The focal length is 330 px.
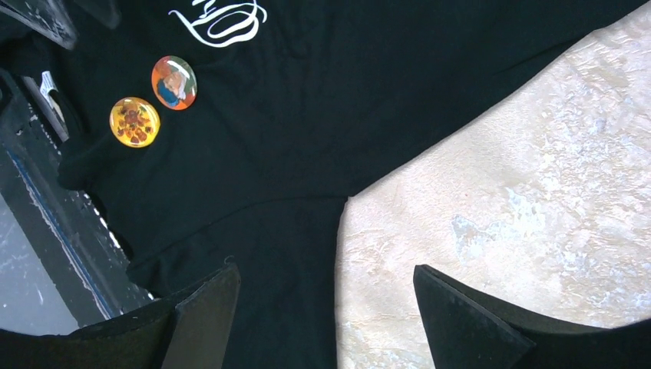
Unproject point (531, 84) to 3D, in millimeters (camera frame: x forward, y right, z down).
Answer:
(202, 123, -64)

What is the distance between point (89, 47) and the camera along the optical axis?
1.026 feet

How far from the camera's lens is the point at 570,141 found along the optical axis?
198mm

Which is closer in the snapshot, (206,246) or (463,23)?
(463,23)

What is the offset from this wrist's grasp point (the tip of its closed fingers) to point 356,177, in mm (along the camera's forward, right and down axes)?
(95, 20, -44)

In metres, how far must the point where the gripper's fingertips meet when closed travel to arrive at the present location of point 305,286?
0.127

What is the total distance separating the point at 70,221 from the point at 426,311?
1.287ft

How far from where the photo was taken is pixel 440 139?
21.9 cm

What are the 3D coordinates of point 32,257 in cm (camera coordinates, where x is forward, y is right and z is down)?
(38.0, -34.5, 7.9)

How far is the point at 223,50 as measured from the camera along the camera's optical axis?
0.266 metres

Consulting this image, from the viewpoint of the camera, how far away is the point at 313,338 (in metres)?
0.270

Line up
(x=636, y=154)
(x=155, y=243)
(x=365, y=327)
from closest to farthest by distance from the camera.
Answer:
(x=636, y=154)
(x=365, y=327)
(x=155, y=243)

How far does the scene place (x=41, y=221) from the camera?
0.368m

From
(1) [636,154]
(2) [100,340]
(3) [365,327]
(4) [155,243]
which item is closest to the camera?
(2) [100,340]

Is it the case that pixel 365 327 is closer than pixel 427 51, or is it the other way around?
pixel 427 51

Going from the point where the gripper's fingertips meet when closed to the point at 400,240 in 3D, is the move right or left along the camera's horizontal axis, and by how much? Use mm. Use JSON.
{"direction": "right", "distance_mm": 52}

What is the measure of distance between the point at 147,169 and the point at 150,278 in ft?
0.345

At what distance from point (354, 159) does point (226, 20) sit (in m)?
0.152

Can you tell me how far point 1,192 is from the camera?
0.385 m

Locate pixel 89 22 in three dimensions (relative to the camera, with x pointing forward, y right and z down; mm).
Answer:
(307, -226, -155)

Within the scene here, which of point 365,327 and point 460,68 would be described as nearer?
point 460,68

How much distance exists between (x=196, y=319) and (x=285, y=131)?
17.8cm

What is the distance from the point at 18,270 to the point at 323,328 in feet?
1.264

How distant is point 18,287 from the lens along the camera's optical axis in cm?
39.4

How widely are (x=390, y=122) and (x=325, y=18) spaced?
0.084 m

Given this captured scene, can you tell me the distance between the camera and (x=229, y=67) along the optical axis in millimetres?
265

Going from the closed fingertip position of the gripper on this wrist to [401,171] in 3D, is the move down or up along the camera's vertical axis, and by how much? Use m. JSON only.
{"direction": "up", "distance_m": 0.048}
